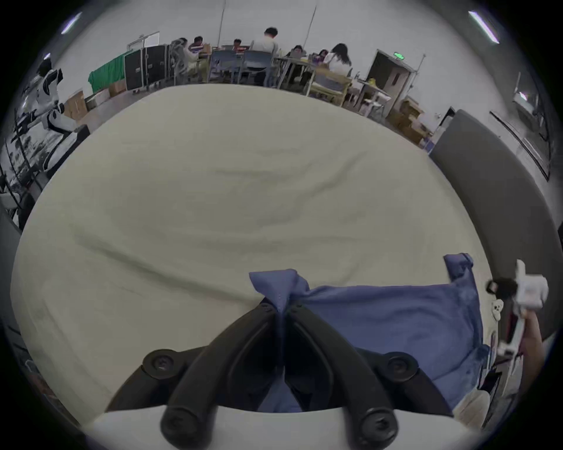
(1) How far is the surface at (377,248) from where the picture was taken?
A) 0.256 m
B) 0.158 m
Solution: A) 0.256 m
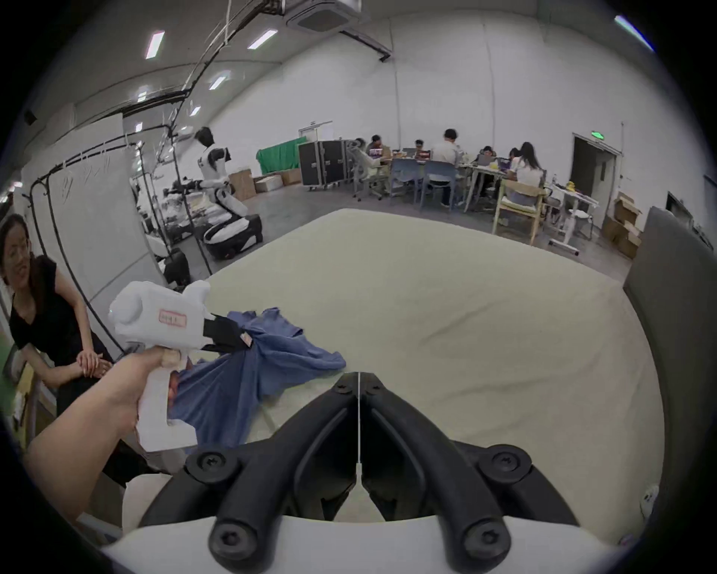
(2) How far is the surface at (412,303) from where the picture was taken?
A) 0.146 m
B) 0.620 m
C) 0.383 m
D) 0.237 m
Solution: B) 0.620 m
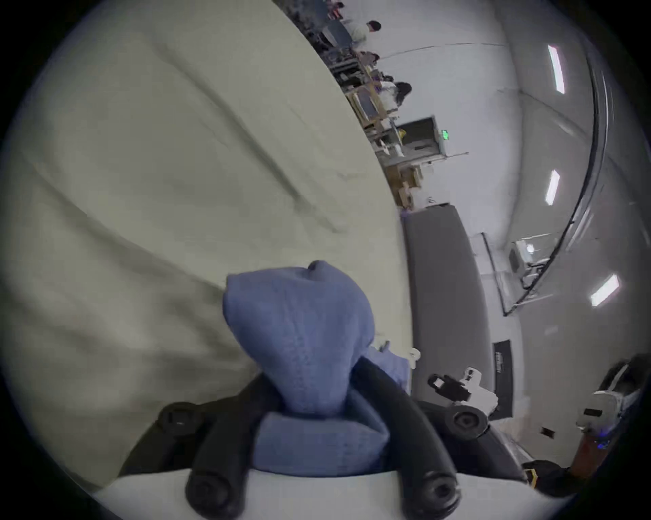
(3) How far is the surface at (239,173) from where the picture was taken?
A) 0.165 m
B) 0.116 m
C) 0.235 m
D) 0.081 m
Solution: A) 0.165 m
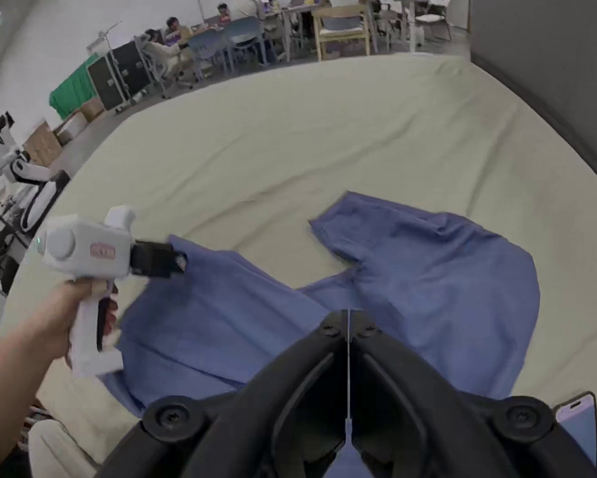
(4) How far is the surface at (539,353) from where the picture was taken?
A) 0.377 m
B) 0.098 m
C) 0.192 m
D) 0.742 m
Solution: C) 0.192 m
